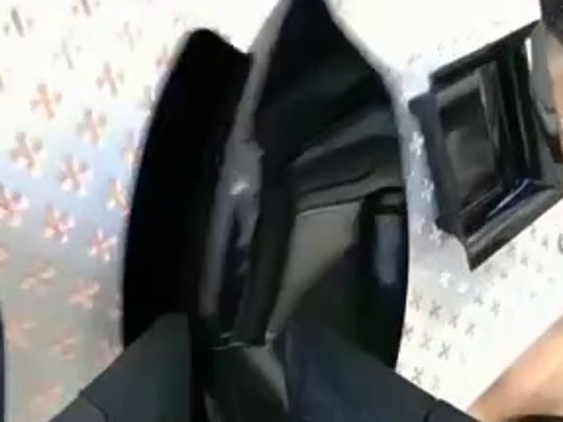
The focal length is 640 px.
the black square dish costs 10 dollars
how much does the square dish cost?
it costs 10 dollars.

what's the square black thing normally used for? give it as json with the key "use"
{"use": "holding or serving food"}

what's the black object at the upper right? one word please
dish

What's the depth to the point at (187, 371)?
approximately 3.4 inches

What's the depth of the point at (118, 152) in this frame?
approximately 5.5 inches

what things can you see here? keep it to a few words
two shiny black dishes, a patterned tablecloth, gripper fingers

